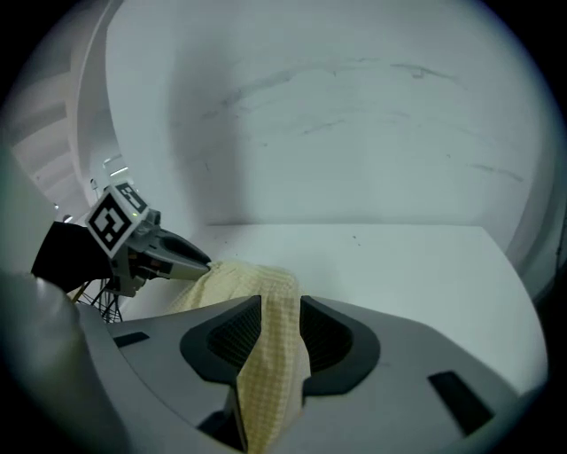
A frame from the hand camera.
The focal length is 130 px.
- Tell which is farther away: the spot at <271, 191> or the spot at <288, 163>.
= spot at <271, 191>
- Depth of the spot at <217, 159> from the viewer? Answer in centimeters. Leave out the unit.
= 27.2
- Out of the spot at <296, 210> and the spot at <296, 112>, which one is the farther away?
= spot at <296, 210>
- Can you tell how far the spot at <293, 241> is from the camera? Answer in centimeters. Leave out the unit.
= 28.1
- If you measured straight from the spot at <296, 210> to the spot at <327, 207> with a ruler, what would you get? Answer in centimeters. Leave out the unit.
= 7.0
